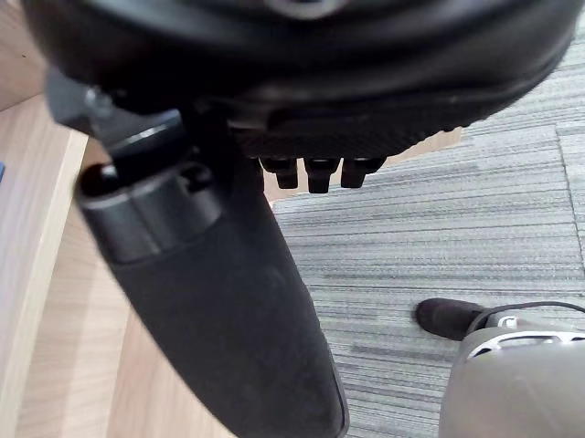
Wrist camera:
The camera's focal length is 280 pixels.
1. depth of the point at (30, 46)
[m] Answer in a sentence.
The camera is separated from the point at (30, 46) by 0.278 m.
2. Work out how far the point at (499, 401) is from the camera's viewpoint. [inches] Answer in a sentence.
The distance between the lens and the point at (499, 401) is 6.2 in.
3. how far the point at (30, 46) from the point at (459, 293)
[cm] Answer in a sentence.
The distance separating the point at (30, 46) and the point at (459, 293) is roughly 71.7 cm.
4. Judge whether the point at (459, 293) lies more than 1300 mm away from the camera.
No.
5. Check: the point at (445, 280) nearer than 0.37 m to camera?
No.
